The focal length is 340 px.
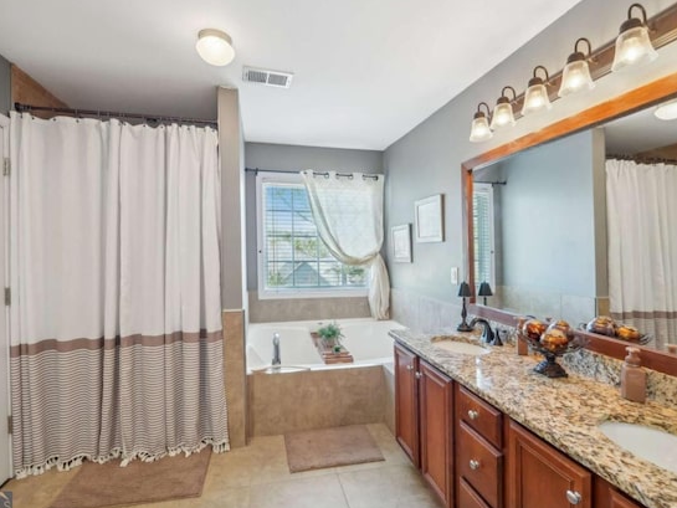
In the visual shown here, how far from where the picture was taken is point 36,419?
6.67ft

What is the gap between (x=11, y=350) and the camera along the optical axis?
199 centimetres

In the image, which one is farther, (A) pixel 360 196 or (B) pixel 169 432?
(A) pixel 360 196

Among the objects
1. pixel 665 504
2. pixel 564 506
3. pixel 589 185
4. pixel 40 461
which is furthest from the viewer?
pixel 40 461

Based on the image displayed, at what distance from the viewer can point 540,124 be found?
180 cm

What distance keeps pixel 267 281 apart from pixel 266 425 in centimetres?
153

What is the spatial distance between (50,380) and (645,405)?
3.04 meters

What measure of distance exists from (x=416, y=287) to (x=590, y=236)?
1.76 meters

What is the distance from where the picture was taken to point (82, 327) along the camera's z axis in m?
2.13

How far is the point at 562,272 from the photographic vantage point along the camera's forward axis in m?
1.69

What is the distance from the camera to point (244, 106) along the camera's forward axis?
2641mm

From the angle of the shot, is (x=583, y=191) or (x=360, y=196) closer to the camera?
(x=583, y=191)

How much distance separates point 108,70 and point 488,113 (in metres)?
2.43

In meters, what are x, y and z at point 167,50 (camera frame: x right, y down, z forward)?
(-0.98, -1.17, 1.90)

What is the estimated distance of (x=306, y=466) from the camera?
2.14m

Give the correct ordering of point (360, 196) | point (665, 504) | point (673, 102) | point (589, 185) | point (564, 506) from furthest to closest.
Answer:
point (360, 196) → point (589, 185) → point (673, 102) → point (564, 506) → point (665, 504)

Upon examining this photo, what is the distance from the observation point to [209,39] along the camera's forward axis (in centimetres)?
172

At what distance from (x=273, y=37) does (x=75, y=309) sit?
2.05 meters

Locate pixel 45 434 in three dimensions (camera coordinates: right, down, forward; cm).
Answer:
(-186, 114, 208)

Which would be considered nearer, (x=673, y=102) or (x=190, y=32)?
(x=673, y=102)

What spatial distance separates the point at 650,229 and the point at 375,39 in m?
1.55

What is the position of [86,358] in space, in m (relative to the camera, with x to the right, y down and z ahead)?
(-1.63, 0.67, 2.13)

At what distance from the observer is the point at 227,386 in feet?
7.68
